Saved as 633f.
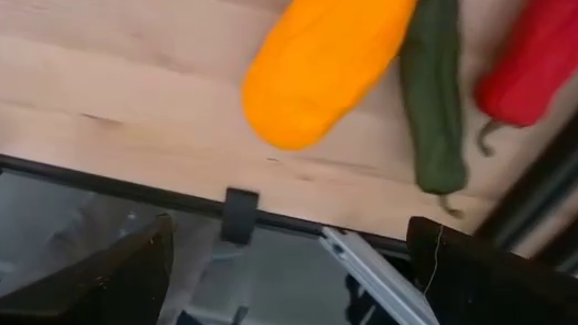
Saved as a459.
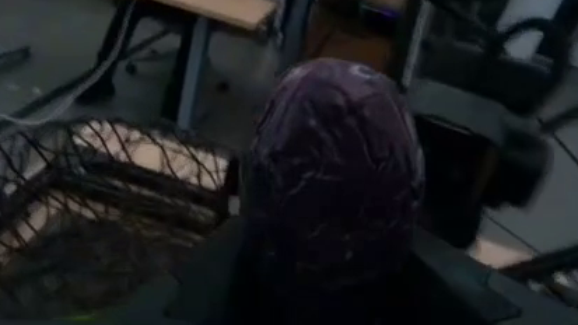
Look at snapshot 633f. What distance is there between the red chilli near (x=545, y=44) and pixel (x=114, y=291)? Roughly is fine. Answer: 19 cm
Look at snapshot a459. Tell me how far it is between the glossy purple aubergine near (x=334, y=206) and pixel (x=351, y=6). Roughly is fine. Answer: 203 cm
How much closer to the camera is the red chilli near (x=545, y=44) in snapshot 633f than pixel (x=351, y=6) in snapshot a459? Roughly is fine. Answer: 180 cm
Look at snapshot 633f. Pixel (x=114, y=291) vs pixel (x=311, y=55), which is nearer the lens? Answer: pixel (x=114, y=291)
